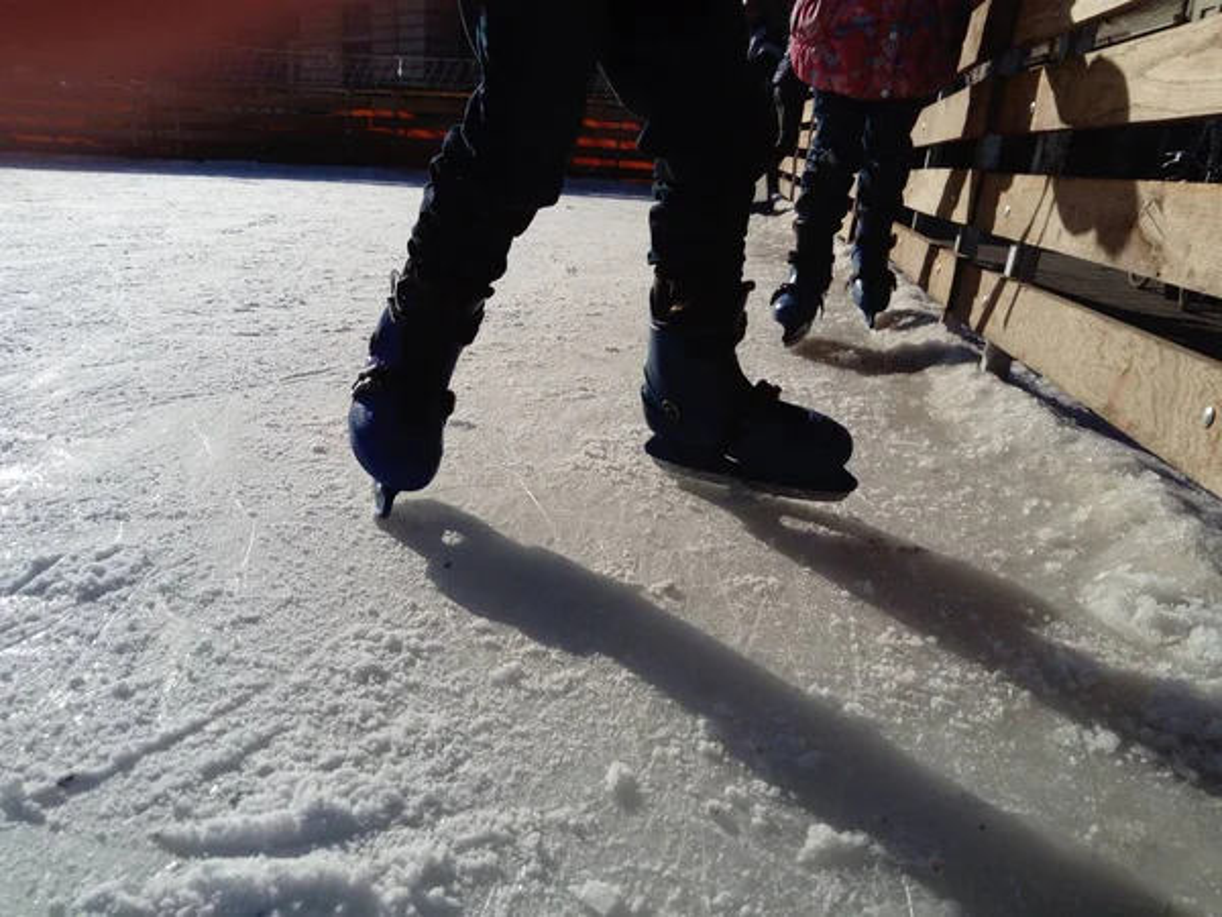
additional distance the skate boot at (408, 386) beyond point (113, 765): 0.325m
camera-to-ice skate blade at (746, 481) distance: 1.238m
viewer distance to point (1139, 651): 1.042m
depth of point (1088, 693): 0.981m
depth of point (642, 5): 1.105m
